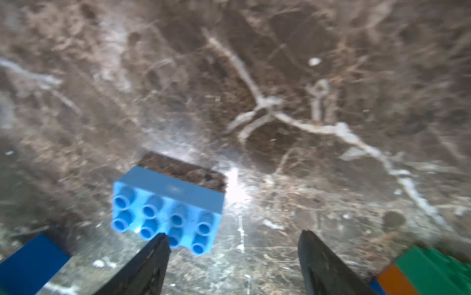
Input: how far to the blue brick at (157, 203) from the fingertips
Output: It's 5 centimeters.
